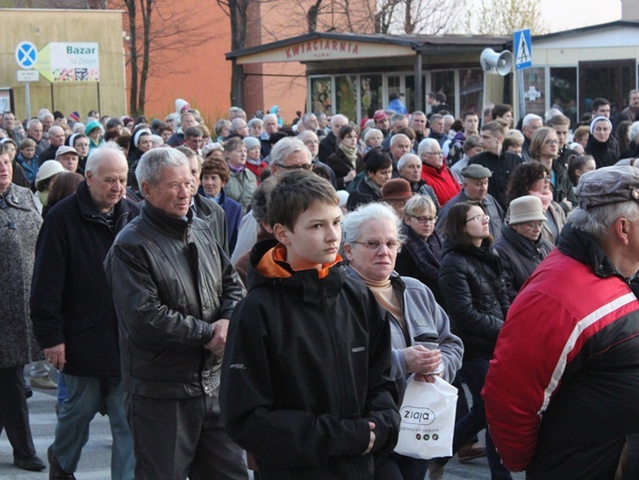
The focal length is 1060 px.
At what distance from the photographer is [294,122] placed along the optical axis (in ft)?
79.4

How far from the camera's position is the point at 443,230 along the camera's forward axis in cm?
684

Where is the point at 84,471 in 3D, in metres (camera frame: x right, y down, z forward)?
(-1.58, 1.55, 7.12)

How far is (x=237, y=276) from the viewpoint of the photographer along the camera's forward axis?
5.49 m

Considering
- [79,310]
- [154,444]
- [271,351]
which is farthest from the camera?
[79,310]

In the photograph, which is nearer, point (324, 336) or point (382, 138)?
point (324, 336)

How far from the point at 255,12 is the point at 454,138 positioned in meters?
32.8

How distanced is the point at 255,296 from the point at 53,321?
2.59m

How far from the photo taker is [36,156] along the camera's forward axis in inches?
619

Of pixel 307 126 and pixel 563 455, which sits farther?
pixel 307 126

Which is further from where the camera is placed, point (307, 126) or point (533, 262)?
point (307, 126)

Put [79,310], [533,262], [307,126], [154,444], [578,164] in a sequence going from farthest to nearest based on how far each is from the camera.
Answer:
[307,126]
[578,164]
[533,262]
[79,310]
[154,444]

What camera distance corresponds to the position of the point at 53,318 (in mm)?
5894

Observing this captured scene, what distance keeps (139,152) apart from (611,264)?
10.9 metres

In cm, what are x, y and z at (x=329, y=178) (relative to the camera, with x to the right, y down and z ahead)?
(8, -54, 939)

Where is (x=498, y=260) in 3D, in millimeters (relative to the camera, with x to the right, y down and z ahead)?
(1134, 128, 6771)

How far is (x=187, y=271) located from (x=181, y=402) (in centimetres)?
63

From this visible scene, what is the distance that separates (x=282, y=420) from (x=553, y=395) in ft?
3.37

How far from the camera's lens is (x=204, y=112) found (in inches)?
1908

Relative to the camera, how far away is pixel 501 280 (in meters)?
6.74

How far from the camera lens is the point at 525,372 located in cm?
379

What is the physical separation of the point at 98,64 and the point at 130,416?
35.0m

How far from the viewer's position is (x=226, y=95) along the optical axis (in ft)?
165
